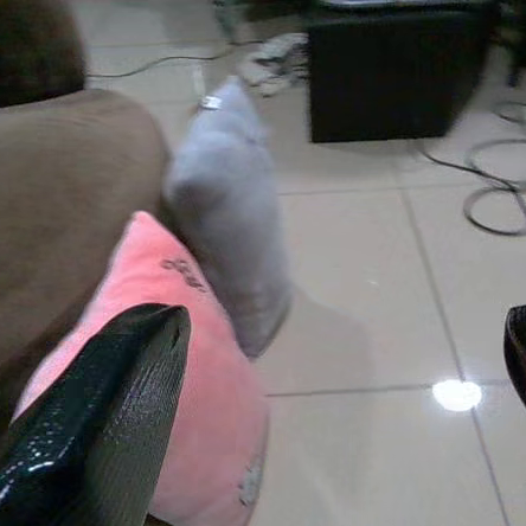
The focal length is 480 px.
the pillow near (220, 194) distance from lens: 23.5 in
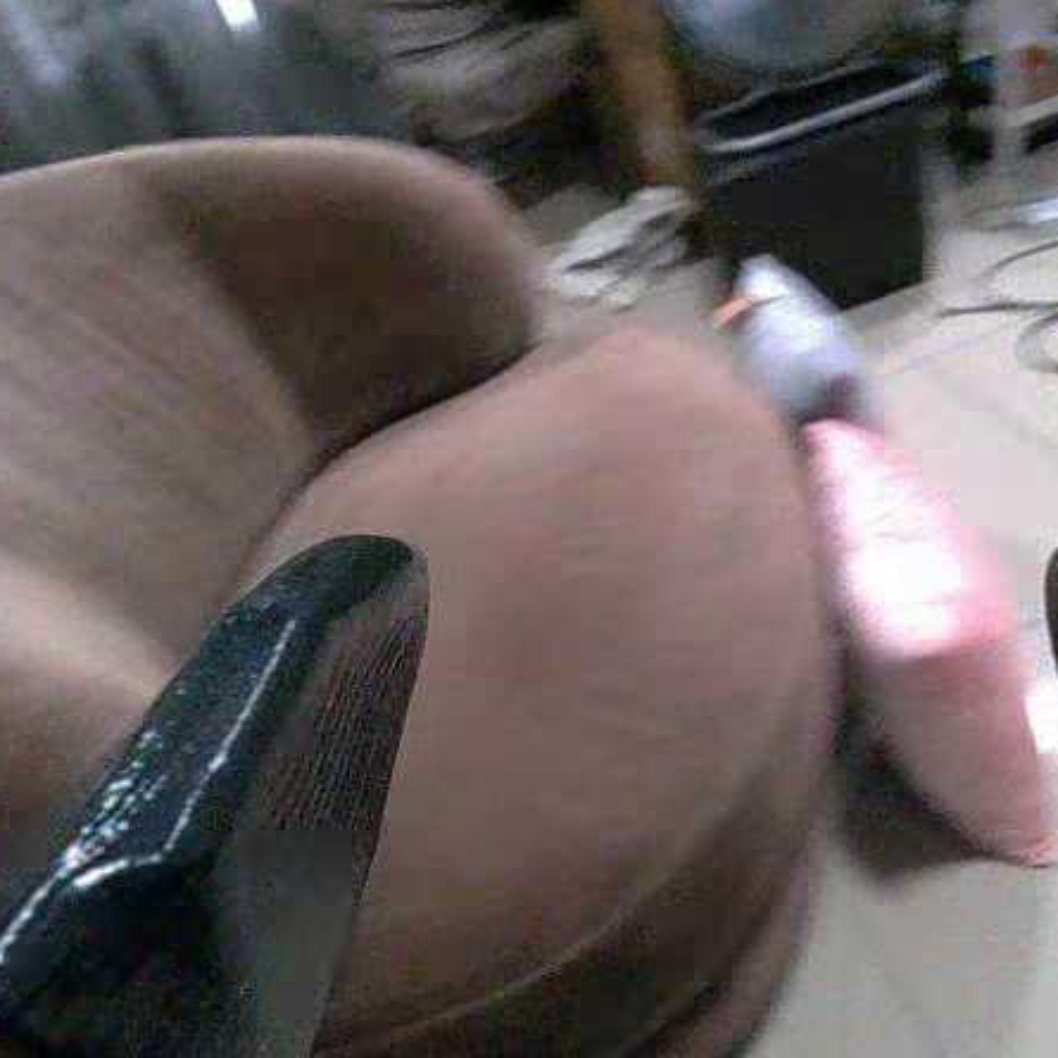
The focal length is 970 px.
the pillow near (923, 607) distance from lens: 26.9 in
